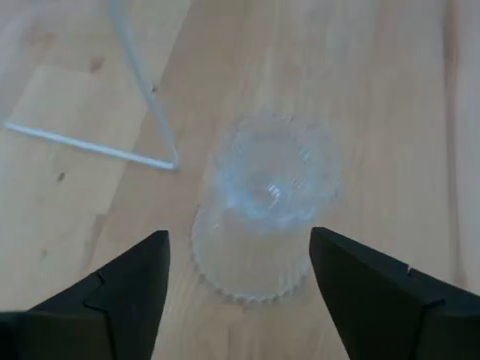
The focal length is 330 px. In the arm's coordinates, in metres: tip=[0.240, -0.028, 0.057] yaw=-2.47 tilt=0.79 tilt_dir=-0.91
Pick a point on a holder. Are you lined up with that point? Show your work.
Holder: pixel (260, 216)
Going straight down, the gripper lands at: (226, 275)
Gap right in the image ≈ 0.021 m
Gap up in the image ≈ 0.032 m
Image right, in the arm's axes = (cos(yaw), sin(yaw)) = (cos(-2.47), sin(-2.47)) = (-0.783, -0.622)
Image up, in the arm's axes = (-sin(yaw), cos(yaw)) = (0.622, -0.783)
Move = gap right * image right + gap up * image up = 0.021 * (-0.783, -0.622) + 0.032 * (0.622, -0.783) = (0.003, -0.038) m
Goal = tip + move = (0.240, -0.028) + (0.003, -0.038) = (0.243, -0.066) m
Length of the move = sqrt(0.003^2 + (-0.038)^2) = 0.038 m
Lined up (within 0.02 m)? 0.038 >= 0.02, so no
